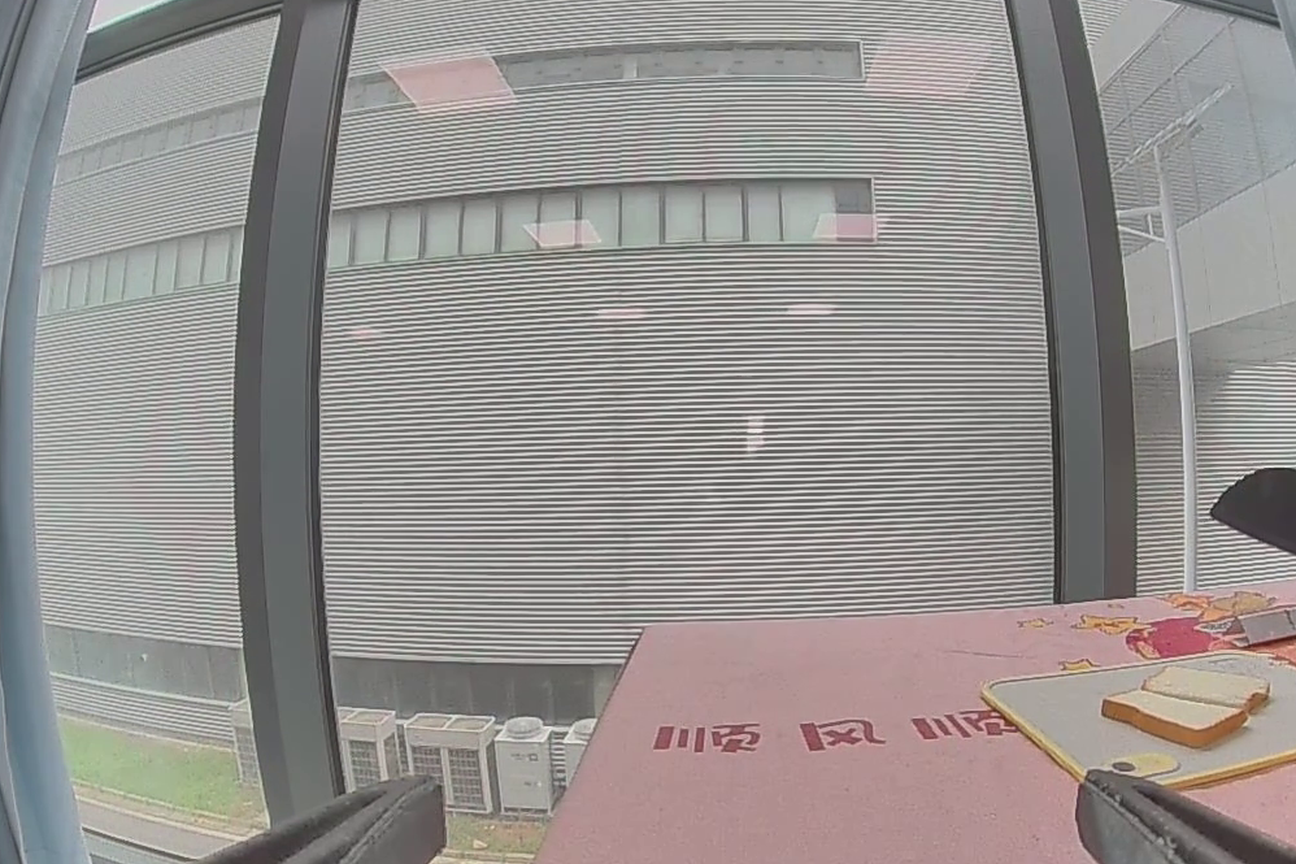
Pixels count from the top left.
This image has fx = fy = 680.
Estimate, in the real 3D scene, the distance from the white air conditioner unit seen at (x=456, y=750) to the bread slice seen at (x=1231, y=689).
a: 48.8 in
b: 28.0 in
a
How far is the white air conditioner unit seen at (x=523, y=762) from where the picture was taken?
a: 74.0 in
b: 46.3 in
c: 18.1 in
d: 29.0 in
b
